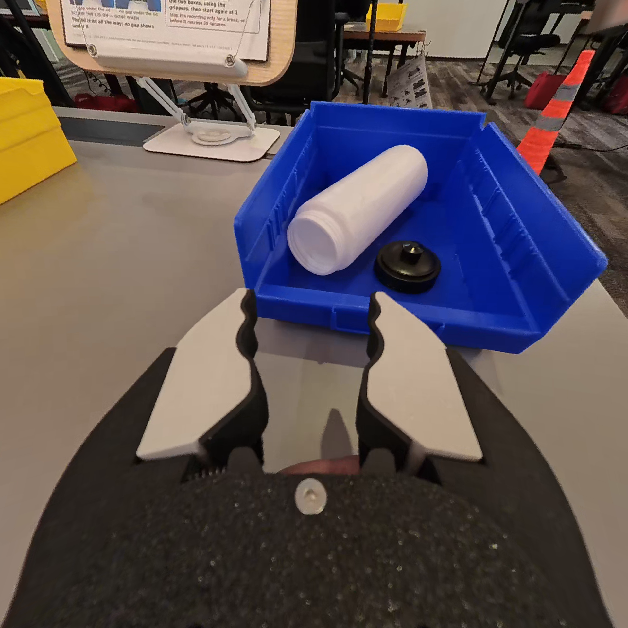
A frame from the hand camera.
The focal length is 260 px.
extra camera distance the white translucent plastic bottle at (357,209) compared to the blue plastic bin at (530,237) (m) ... 0.043
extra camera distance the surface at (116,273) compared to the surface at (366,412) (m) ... 0.206
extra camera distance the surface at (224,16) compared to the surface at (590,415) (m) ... 0.145
